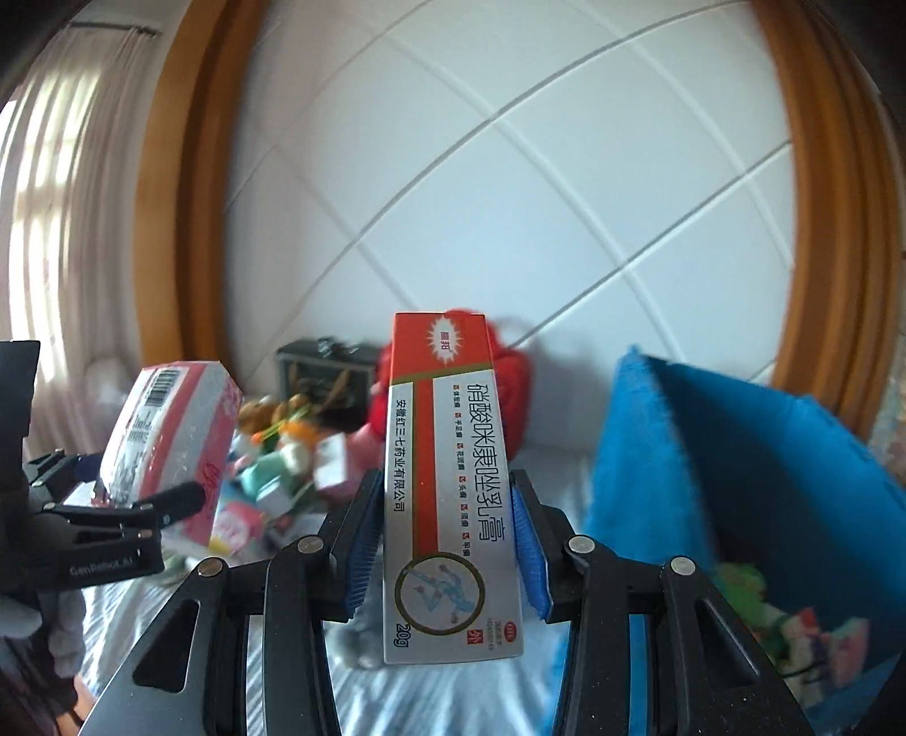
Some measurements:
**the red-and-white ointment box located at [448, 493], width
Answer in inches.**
1.6

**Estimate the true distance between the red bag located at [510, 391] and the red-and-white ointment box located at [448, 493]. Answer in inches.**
20.4

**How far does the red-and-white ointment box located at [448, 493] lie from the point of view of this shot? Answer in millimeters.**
107

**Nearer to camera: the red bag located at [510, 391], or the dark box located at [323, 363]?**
red bag

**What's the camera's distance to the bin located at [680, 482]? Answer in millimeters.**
185

